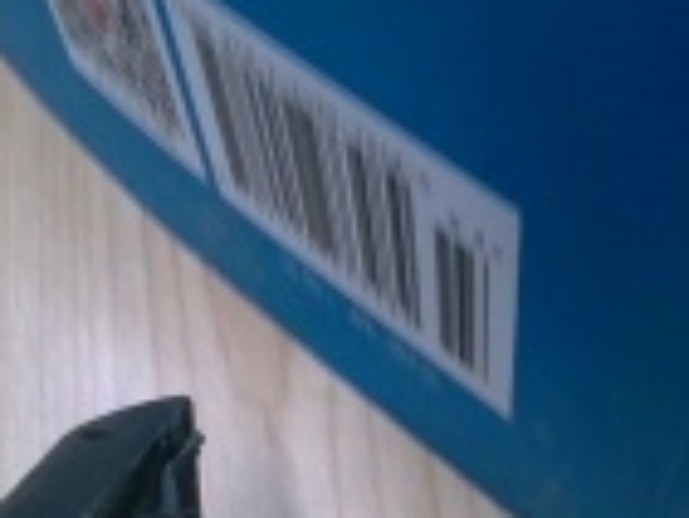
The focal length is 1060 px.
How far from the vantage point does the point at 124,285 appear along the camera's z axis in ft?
0.432

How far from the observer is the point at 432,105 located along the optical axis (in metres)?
0.065

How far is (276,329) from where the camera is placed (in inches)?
4.93

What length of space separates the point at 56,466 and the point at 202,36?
0.034m

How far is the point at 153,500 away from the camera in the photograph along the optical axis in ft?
0.273

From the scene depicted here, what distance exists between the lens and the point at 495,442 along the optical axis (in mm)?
87

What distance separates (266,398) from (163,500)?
3.6cm

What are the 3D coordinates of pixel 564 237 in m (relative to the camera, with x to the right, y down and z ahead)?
(0.013, -0.001, 0.062)

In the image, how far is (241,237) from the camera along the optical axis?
0.103 meters

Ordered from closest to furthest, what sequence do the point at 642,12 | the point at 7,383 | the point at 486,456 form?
the point at 642,12 < the point at 486,456 < the point at 7,383

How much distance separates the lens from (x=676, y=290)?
58 mm

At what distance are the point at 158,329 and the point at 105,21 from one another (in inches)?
1.58

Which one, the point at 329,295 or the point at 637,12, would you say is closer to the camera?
the point at 637,12

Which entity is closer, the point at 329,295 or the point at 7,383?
the point at 329,295

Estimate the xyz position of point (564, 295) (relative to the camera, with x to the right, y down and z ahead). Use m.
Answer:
(0.014, 0.002, 0.066)

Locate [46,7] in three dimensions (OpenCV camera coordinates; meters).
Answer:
(-0.029, -0.024, 0.111)

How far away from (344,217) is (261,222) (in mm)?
16

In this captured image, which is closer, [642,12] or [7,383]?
[642,12]

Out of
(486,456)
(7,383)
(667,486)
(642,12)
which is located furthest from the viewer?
(7,383)

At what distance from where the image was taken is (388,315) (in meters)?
0.088

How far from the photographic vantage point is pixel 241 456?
11.5 cm

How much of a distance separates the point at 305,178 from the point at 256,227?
15 millimetres
